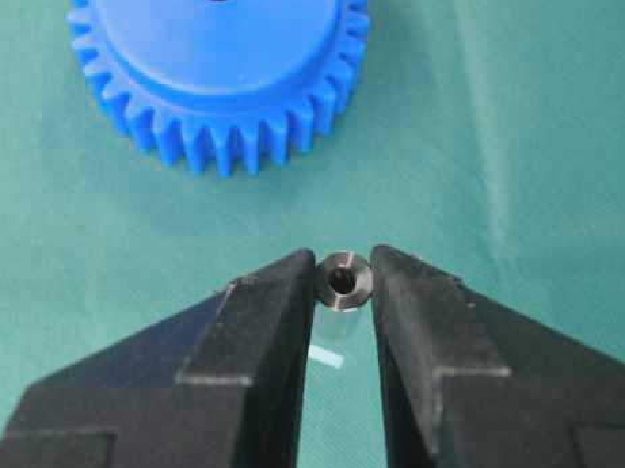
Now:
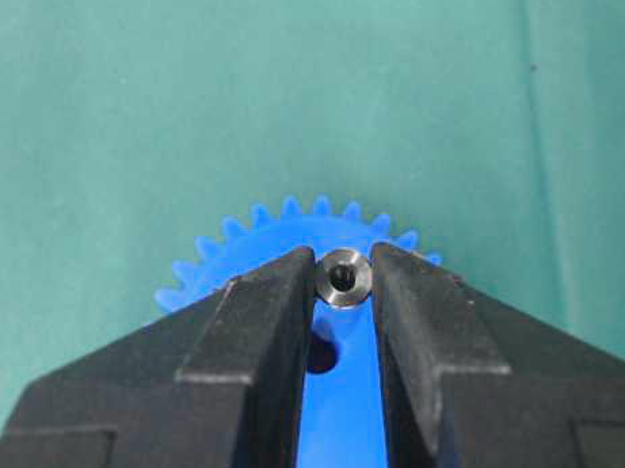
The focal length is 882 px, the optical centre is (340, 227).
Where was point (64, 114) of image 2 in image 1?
out of view
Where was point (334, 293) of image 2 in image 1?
moved
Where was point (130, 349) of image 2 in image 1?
on the gripper
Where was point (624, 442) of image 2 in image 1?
on the gripper
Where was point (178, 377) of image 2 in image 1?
on the gripper
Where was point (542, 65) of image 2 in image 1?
out of view
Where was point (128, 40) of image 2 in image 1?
out of view
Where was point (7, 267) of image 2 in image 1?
out of view
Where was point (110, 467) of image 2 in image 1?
on the gripper
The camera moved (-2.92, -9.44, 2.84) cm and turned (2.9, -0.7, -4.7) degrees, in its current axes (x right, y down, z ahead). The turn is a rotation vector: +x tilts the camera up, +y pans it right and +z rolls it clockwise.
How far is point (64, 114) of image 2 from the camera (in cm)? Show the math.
Match in image 1: out of view, so can't triangulate
Depth: about 27.1 cm
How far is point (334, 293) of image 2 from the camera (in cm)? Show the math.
Match in image 1: it moved, so can't triangulate
Depth: about 16.2 cm
